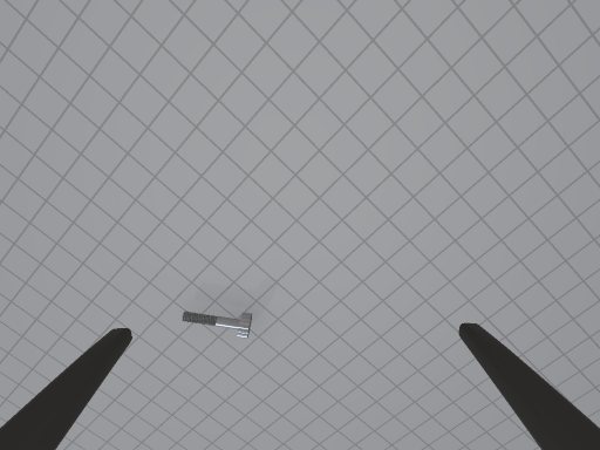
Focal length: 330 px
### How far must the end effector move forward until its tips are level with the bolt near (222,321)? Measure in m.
0.049

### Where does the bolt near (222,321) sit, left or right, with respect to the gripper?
left

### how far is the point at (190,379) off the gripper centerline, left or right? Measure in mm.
57 left

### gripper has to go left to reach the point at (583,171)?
Nope.

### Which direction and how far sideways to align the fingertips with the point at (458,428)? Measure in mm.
90 right

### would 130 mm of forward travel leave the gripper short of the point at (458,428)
Nope.

